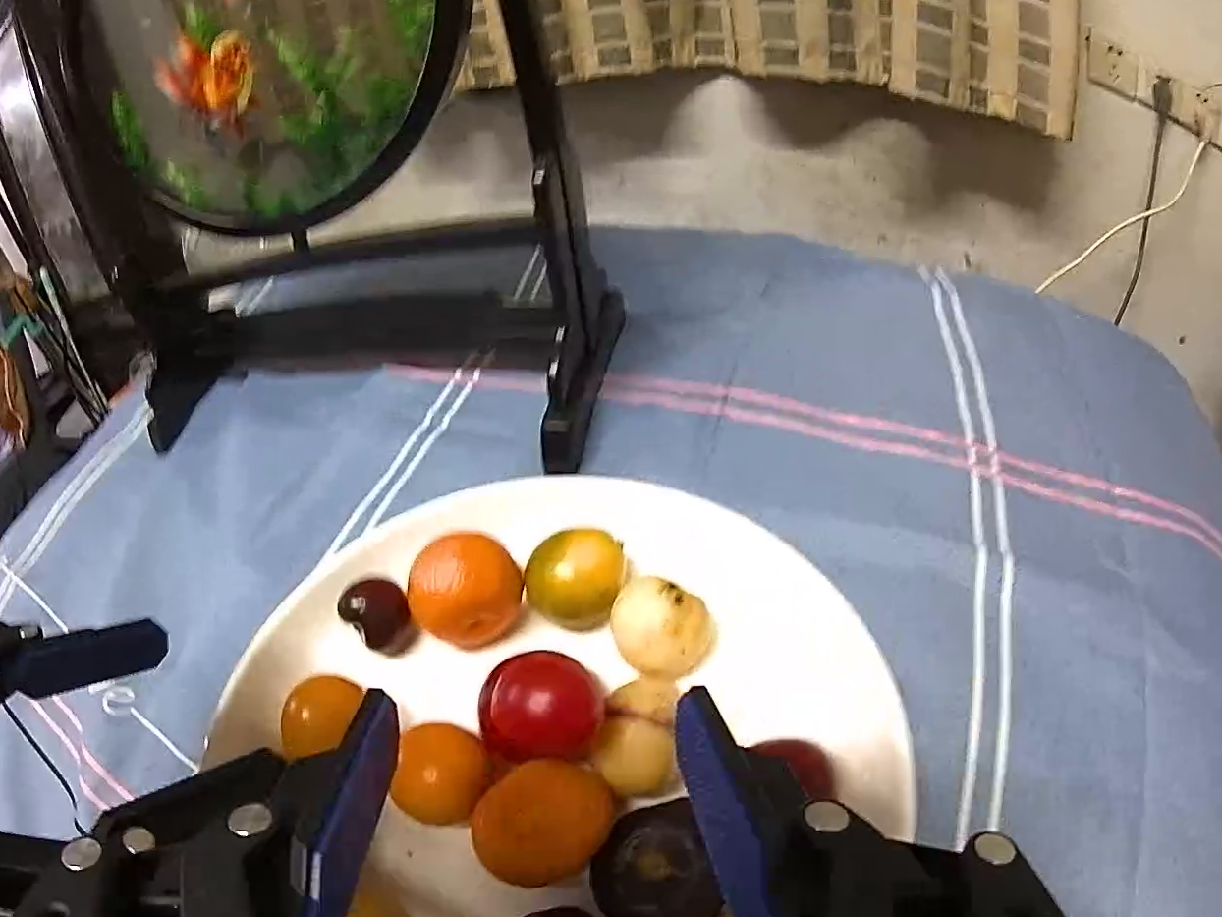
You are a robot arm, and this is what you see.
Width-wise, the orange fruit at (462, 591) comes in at 5 cm.
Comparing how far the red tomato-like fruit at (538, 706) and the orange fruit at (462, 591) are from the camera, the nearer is the red tomato-like fruit.
